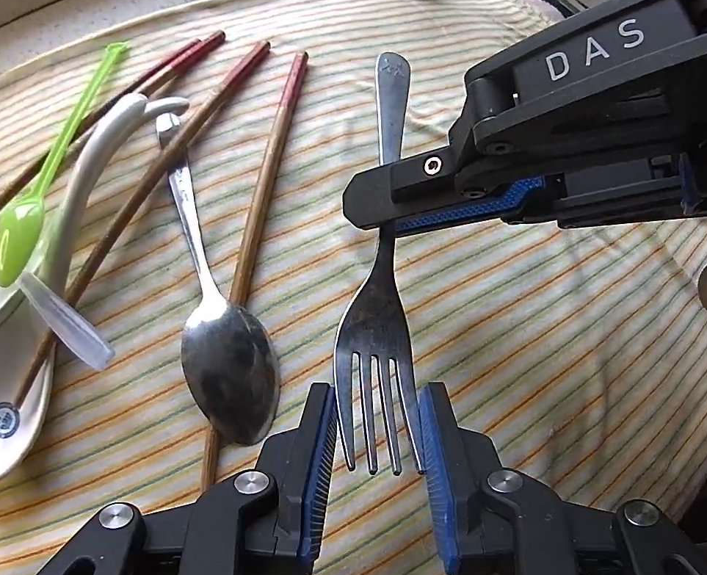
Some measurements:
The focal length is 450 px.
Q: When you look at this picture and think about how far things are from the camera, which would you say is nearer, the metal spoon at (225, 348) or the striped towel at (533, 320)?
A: The metal spoon.
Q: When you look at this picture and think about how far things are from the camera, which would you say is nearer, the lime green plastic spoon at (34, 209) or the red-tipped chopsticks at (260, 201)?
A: The lime green plastic spoon.
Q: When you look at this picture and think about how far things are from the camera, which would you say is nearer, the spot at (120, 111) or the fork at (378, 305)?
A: The fork at (378, 305).
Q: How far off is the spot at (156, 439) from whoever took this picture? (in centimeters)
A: 13.9 centimeters.
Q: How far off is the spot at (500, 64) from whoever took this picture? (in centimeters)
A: 8.4 centimeters.
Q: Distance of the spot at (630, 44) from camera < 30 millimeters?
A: No.
